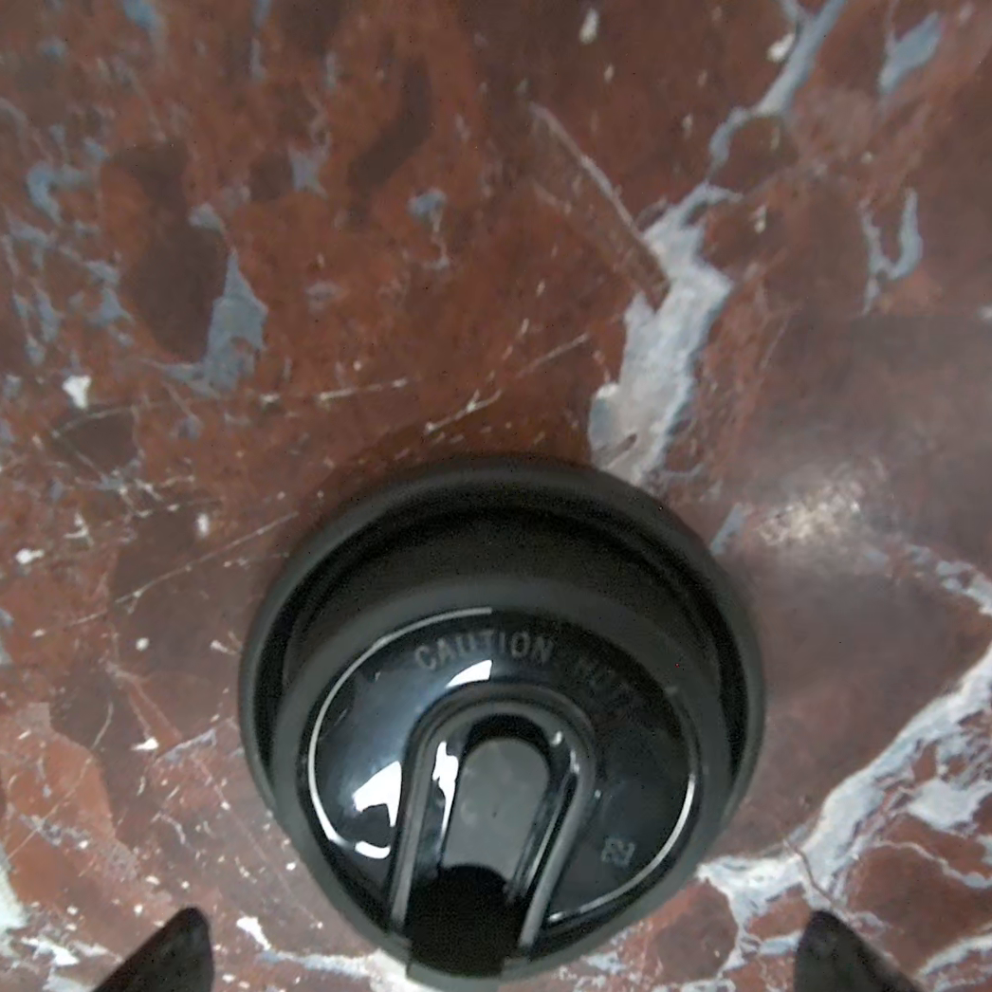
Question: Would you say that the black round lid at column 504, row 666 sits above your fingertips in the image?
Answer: yes

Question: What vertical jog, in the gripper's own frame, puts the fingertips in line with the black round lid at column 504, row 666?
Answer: up: 3.5 centimeters

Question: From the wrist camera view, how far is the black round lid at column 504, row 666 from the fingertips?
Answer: 3.8 centimeters

